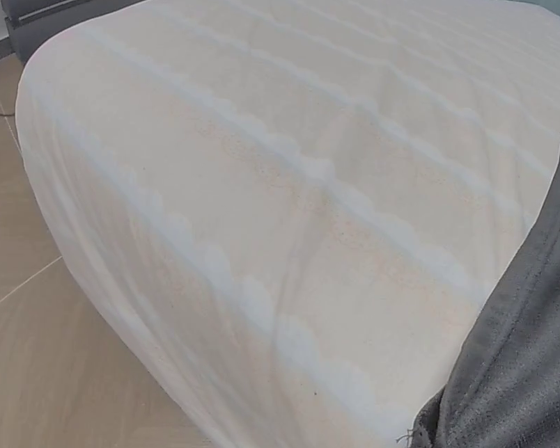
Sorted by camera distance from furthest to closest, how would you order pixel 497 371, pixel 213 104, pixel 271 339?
1. pixel 213 104
2. pixel 271 339
3. pixel 497 371

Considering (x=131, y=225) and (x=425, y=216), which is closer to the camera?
(x=425, y=216)

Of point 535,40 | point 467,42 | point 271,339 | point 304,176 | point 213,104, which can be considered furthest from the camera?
point 535,40

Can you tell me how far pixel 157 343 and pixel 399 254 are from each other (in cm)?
19.3

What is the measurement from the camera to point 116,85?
0.280m

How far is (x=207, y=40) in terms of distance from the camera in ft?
1.093

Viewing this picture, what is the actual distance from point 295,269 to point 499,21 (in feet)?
2.362

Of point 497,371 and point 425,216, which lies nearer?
point 497,371

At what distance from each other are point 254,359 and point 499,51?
49.4cm

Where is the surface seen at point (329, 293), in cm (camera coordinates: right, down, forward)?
(2.0, 2.9, 15.1)

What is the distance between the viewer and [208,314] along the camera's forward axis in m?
0.171

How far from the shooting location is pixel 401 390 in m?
0.121

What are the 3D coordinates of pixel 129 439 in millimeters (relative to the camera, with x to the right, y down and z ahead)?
(-238, 293, 471)

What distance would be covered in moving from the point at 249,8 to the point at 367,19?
0.137m

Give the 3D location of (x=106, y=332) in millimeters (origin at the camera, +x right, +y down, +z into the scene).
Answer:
(-300, 165, 593)

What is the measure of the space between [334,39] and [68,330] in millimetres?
596

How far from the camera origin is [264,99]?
0.834 feet

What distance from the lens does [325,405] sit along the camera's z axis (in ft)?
0.430

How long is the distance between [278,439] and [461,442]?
10.5 cm

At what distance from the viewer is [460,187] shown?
0.200m

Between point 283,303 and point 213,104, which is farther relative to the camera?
point 213,104

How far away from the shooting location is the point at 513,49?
1.462 feet

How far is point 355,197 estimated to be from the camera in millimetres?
189
